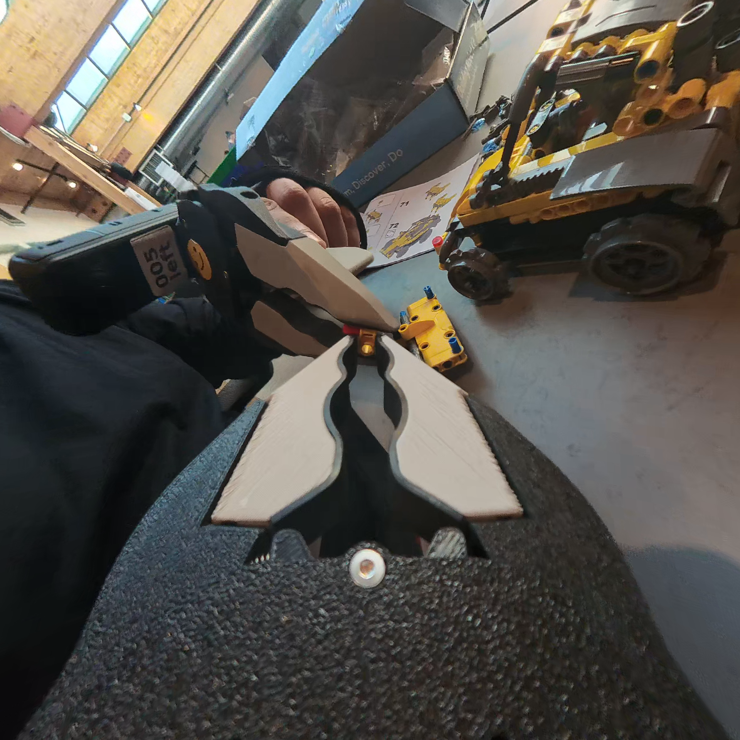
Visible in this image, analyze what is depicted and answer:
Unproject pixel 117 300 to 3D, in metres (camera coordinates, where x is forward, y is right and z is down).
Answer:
(0.174, -0.141, -0.039)

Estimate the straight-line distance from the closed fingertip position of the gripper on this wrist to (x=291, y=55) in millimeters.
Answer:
447

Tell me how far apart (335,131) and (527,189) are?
46.4 cm

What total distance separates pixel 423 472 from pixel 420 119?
17.43 inches

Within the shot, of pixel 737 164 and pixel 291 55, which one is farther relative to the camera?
pixel 291 55

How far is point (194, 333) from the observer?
0.407 meters

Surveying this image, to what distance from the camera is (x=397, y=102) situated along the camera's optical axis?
1.317 feet

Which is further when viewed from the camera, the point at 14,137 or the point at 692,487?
the point at 14,137

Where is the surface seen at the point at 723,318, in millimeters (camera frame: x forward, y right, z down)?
(117, 133, -19)

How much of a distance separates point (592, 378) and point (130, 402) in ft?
1.155

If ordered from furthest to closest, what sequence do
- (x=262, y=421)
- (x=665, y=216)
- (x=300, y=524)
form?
(x=665, y=216) > (x=262, y=421) > (x=300, y=524)

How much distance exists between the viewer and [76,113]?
15.482 feet

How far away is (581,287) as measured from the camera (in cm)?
16.4

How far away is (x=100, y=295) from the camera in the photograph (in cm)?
16.5

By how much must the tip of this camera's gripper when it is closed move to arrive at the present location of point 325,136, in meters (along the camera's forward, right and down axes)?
(0.346, -0.071, -0.361)

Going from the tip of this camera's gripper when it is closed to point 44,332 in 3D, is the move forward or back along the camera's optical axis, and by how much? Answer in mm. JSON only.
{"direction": "forward", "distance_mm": 140}

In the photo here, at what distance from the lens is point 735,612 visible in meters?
0.083

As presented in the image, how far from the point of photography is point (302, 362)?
0.430m

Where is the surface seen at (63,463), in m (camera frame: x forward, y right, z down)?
(0.231, -0.228, 0.069)

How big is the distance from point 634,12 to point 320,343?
17.1 centimetres

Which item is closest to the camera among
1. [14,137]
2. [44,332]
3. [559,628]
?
[559,628]

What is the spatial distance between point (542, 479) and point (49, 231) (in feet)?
21.761

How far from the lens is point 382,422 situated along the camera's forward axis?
21.2cm

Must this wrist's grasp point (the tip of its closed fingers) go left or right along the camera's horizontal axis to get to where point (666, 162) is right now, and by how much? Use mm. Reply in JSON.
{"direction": "right", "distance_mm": 96}

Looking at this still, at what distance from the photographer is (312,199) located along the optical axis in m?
0.202

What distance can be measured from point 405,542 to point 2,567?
0.238 metres

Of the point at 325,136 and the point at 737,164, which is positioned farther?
the point at 325,136
